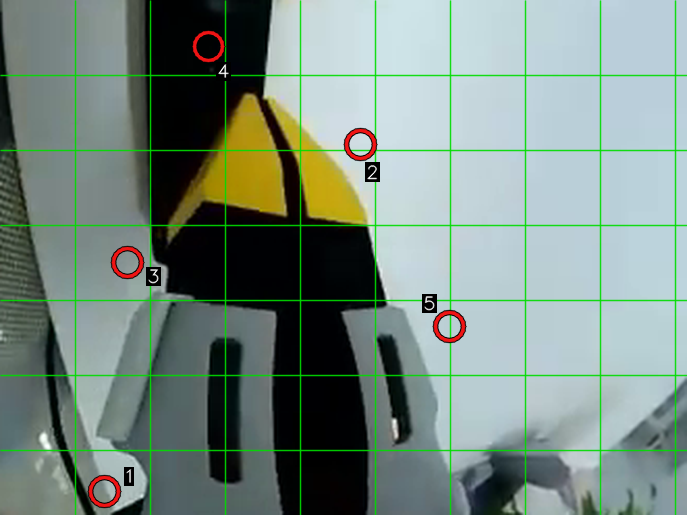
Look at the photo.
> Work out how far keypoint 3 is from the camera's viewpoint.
approx. 18 centimeters
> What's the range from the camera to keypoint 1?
approx. 39 centimeters
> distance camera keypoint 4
approx. 11 centimeters
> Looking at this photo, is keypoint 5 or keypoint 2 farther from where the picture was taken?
keypoint 5
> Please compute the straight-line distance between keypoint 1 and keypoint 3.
approx. 37 centimeters
